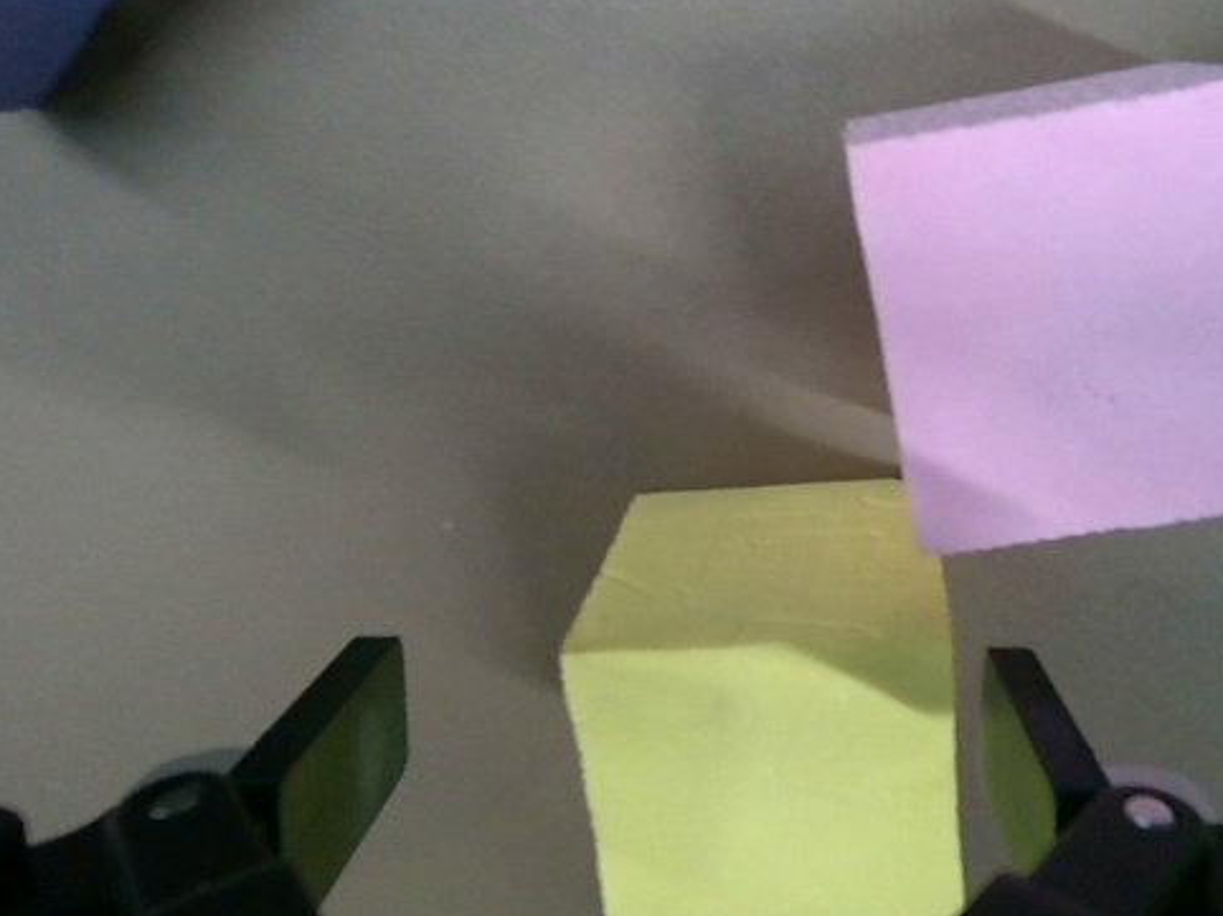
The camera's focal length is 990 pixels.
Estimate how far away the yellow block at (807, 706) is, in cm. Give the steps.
True span ≈ 6.3 cm
Opposite edges: (571, 716), (951, 700)
Apparent span = √((951 - 571)² + (716 - 700)²) = 380 px
Depth = focal length · true span / apparent span = 990 · 6.3 / 380 = 16.4 cm
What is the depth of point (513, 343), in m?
0.211
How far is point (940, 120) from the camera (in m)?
0.149
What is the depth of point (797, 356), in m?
0.206
